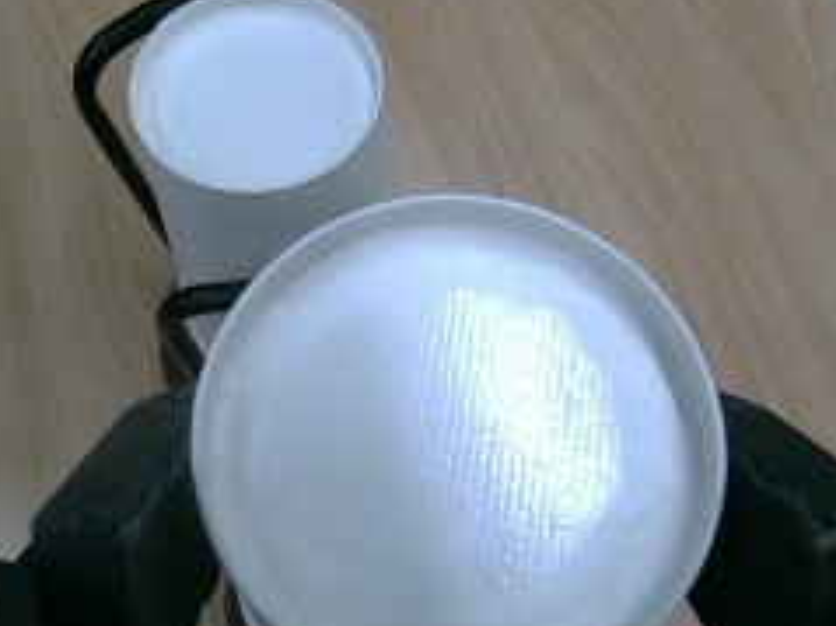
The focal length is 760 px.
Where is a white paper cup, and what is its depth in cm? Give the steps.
Location: (257, 75)
Endpoints: (150, 158), (382, 92)
Span in the image = sqrt((382 - 150)**2 + (158 - 92)**2) = 241 px
Actual span ~ 5.1 cm
Depth = focal length * actual span / span in the image = 760 * 5.1 / 241 = 16.1 cm
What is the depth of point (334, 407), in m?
0.081
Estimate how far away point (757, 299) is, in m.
0.306
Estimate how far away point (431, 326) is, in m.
0.083
